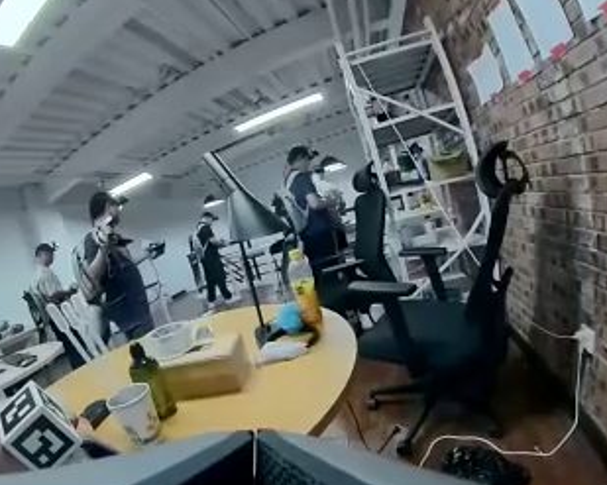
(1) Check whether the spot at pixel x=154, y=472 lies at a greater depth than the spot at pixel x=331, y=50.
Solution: no
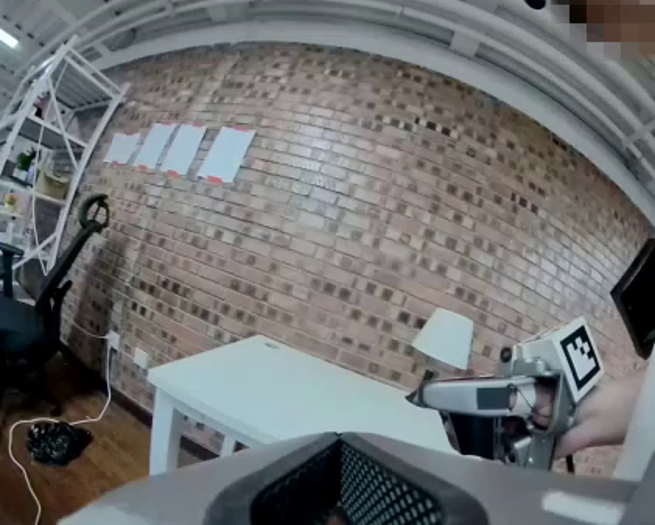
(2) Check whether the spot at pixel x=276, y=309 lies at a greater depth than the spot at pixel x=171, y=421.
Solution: yes
